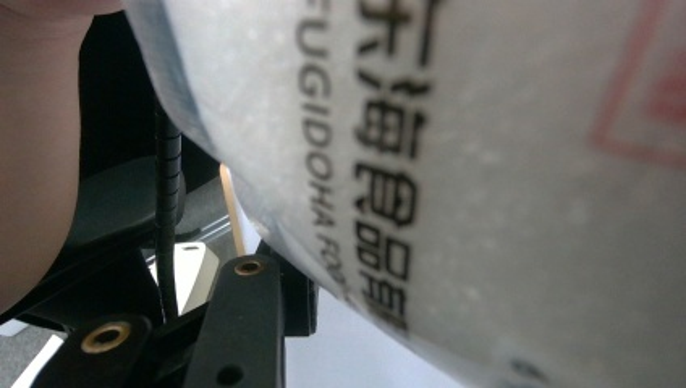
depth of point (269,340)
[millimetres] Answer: 67
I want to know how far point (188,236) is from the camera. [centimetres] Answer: 127.1
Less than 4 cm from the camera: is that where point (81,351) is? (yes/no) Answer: no
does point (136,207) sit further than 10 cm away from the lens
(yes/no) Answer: yes
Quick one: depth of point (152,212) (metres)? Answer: 0.240
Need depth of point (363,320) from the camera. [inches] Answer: 8.1
